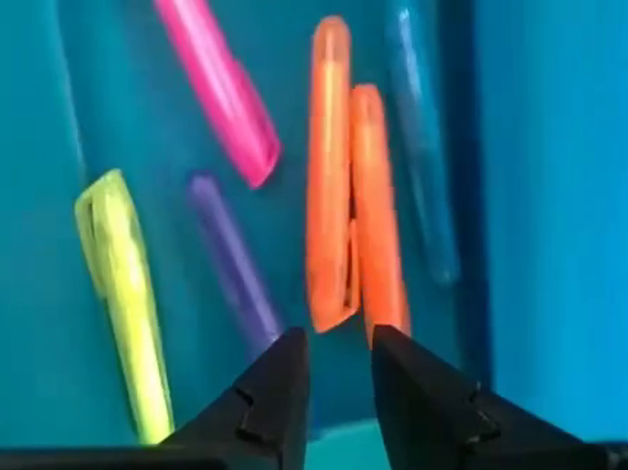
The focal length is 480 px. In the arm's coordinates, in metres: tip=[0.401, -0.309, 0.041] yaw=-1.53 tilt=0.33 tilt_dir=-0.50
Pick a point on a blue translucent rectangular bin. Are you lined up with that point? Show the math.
Blue translucent rectangular bin: at (35, 94)
Spot straight below the gripper: (318, 321)
Error right in the image ≈ -0.072 m
Error up in the image ≈ 0.058 m
Image right, in the arm's axes = (cos(yaw), sin(yaw)) = (cos(-1.53), sin(-1.53)) = (0.041, -0.999)
Image up, in the arm's axes = (-sin(yaw), cos(yaw)) = (0.999, 0.041)
Move = error right × image right + error up × image up = -0.072 × (0.041, -0.999) + 0.058 × (0.999, 0.041) = (0.055, 0.074) m
Target = tip + move = (0.401, -0.309) + (0.055, 0.074) = (0.456, -0.235) m
Length of the move = √(0.055² + 0.074²) = 0.092 m
Lined up (within 0.02 m)? 0.092 ≥ 0.02, so no
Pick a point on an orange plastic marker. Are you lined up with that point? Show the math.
Orange plastic marker: at (330, 221)
Spot straight below the gripper: (318, 321)
Error right in the image ≈ 0.003 m
Error up in the image ≈ 0.028 m
Image right, in the arm's axes = (cos(yaw), sin(yaw)) = (cos(-1.53), sin(-1.53)) = (0.041, -0.999)
Image up, in the arm's axes = (-sin(yaw), cos(yaw)) = (0.999, 0.041)
Move = error right × image right + error up × image up = 0.003 × (0.041, -0.999) + 0.028 × (0.999, 0.041) = (0.028, -0.002) m
Target = tip + move = (0.401, -0.309) + (0.028, -0.002) = (0.429, -0.311) m
Length of the move = √(0.028² + (-0.002)²) = 0.028 m
Lined up (within 0.02 m)? 0.028 ≥ 0.02, so no
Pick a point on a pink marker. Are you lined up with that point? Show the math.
Pink marker: at (237, 114)
Spot straight below the gripper: (318, 321)
Error right in the image ≈ -0.023 m
Error up in the image ≈ 0.057 m
Image right, in the arm's axes = (cos(yaw), sin(yaw)) = (cos(-1.53), sin(-1.53)) = (0.041, -0.999)
Image up, in the arm's axes = (-sin(yaw), cos(yaw)) = (0.999, 0.041)
Move = error right × image right + error up × image up = -0.023 × (0.041, -0.999) + 0.057 × (0.999, 0.041) = (0.056, 0.025) m
Target = tip + move = (0.401, -0.309) + (0.056, 0.025) = (0.457, -0.284) m
Length of the move = √(0.056² + 0.025²) = 0.061 m
Lined up (within 0.02 m)? 0.061 ≥ 0.02, so no
